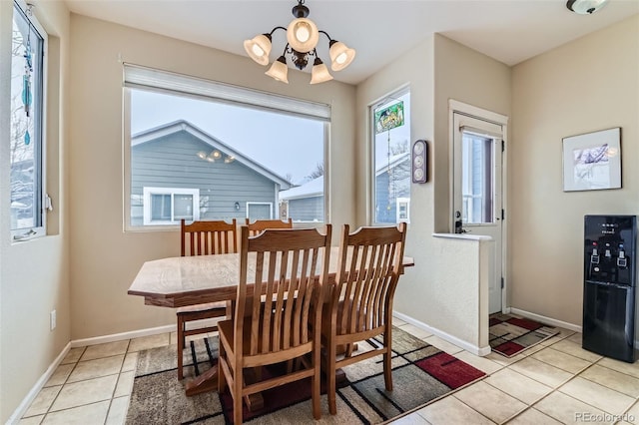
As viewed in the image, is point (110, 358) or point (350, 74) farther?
point (350, 74)

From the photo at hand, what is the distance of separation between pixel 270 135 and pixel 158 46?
131 centimetres

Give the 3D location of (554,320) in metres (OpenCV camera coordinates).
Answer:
(2.36, 1.09, 2.85)

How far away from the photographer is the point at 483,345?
2.25 m

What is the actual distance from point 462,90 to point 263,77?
2.10 meters

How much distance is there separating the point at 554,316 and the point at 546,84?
2.38m

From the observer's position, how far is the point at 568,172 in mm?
2740

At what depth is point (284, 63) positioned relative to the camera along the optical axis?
202 cm

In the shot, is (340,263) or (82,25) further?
(82,25)

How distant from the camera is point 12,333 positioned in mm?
1517

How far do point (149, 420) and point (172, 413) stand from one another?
11cm

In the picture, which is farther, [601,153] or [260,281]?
[601,153]

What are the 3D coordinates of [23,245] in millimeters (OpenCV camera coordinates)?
(-1692, 191, 1622)

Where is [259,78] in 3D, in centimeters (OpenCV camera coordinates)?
(-66, -148, 312)

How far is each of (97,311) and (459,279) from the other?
3.10m

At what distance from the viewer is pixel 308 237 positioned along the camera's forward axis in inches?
53.4

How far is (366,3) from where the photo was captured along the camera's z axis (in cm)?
224

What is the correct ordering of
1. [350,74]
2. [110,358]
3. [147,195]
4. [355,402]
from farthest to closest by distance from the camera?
[350,74] → [147,195] → [110,358] → [355,402]

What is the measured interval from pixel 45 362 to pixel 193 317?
3.42 feet

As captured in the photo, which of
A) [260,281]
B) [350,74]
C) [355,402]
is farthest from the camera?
[350,74]

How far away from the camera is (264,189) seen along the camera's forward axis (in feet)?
10.7

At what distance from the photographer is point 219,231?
2.53 metres

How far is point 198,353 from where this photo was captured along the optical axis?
88.6 inches
